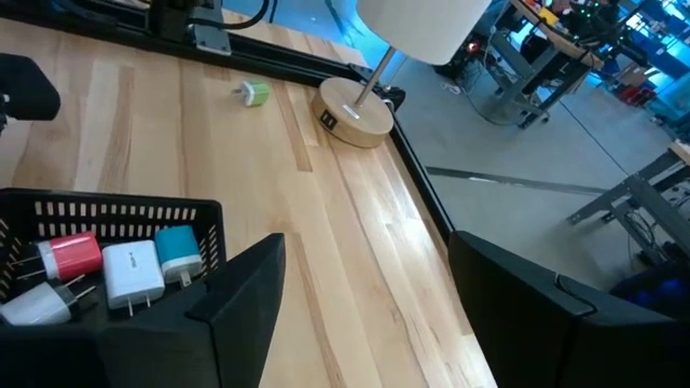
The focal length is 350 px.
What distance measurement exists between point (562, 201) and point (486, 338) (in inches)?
129.57

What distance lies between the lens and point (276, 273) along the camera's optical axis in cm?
9.3

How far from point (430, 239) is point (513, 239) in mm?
1932

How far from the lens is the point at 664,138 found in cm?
494.4

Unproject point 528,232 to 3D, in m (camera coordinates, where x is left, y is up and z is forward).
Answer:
(-1.230, -0.269, 2.320)

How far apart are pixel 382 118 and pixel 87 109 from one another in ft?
1.34

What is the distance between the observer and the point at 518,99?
3.23 meters

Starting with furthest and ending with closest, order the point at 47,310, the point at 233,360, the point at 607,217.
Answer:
1. the point at 607,217
2. the point at 47,310
3. the point at 233,360

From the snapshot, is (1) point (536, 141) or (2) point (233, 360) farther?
(1) point (536, 141)

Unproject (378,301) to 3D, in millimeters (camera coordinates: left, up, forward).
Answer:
(-41, -125, 403)

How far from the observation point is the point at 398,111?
2549 mm

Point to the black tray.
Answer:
[120,210]

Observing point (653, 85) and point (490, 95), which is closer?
point (490, 95)

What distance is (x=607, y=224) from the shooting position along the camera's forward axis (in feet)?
9.73

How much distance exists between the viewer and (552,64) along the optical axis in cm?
300.7

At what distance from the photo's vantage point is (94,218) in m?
0.28

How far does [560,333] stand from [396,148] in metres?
0.57

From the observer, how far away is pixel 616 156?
3838mm
